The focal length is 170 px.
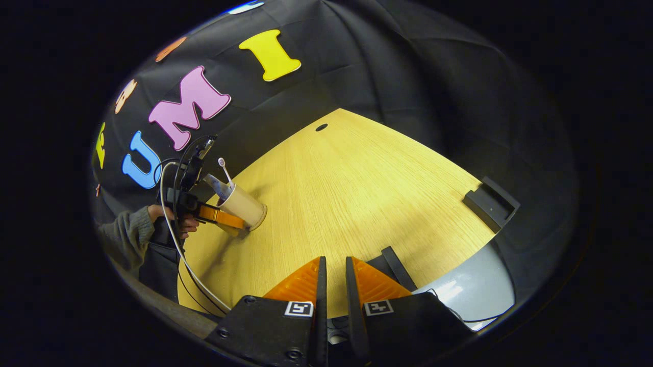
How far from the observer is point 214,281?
29.0cm

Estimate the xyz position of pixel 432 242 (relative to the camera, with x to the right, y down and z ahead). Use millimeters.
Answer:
(116, 68, 145)

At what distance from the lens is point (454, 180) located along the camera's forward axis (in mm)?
175

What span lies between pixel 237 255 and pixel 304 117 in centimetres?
66.7

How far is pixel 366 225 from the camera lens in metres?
0.211

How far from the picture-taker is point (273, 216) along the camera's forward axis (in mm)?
350

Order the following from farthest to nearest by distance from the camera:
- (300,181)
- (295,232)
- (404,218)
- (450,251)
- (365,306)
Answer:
(300,181)
(295,232)
(404,218)
(450,251)
(365,306)

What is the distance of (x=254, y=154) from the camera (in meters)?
0.714

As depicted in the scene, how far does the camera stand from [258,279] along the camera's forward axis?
238 millimetres

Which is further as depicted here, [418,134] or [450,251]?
[418,134]

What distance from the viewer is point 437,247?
136 mm

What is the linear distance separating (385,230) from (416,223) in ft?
0.133

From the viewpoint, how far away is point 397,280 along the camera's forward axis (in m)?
0.121

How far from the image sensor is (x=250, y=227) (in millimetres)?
356

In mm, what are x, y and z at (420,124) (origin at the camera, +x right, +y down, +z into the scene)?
(382, -298, 551)

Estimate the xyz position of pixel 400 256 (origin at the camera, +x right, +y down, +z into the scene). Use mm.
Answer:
(80, 85, 154)

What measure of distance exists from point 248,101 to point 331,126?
374mm

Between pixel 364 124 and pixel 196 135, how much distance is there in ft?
2.259

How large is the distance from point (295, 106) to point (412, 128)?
51.9cm

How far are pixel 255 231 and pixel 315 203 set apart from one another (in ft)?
0.573

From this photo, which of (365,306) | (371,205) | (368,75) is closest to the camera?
(365,306)

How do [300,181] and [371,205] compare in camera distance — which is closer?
[371,205]
